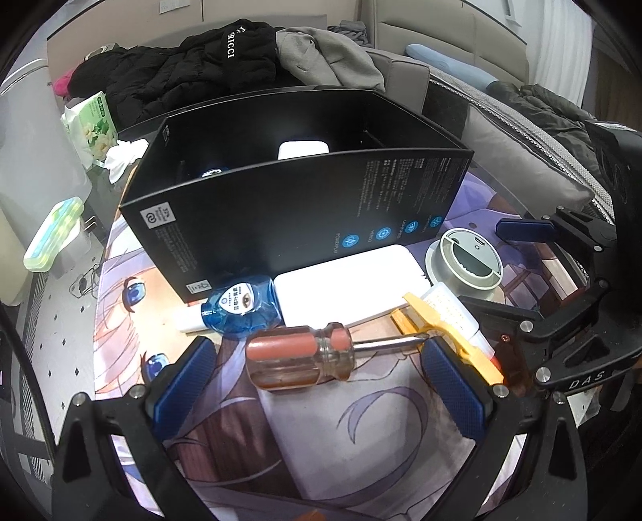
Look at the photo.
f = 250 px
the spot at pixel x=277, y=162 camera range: 0.083 m
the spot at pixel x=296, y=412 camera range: 0.098 m
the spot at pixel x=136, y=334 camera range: 0.113 m
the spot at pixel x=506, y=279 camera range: 0.148 m
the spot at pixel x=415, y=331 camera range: 0.117 m
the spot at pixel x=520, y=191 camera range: 0.455 m
